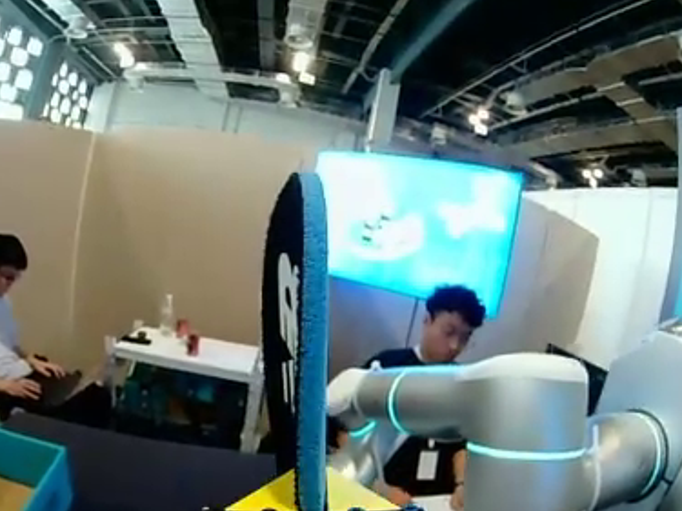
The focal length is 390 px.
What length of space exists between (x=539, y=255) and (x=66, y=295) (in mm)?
3245

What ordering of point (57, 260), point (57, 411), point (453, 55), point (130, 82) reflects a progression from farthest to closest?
point (130, 82), point (453, 55), point (57, 260), point (57, 411)

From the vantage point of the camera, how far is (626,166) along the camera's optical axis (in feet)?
18.333

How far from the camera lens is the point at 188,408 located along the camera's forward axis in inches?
66.79

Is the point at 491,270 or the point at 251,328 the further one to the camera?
the point at 251,328

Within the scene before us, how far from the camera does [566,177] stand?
21.299ft

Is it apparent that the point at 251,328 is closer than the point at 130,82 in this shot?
Yes

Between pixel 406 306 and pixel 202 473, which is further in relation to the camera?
pixel 406 306

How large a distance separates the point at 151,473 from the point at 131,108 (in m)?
7.389

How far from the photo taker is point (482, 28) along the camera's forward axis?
403.9 centimetres

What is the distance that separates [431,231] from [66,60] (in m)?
7.118

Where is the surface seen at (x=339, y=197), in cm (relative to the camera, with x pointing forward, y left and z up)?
(197.1, 0.7, 30.1)

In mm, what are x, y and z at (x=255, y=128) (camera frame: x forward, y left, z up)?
(6644, 1500, 2362)

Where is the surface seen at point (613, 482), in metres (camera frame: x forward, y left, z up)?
(0.282, -0.304, -0.224)

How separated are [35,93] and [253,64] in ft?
12.530

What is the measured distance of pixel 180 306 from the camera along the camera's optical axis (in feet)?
7.444

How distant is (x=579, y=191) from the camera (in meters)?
3.068

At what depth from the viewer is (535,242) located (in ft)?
7.566

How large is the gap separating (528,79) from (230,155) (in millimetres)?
4574

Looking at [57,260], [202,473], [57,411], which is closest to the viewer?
[202,473]

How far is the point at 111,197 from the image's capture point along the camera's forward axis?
2248mm

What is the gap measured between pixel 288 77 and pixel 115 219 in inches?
191.97

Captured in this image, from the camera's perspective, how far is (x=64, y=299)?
2.184 metres
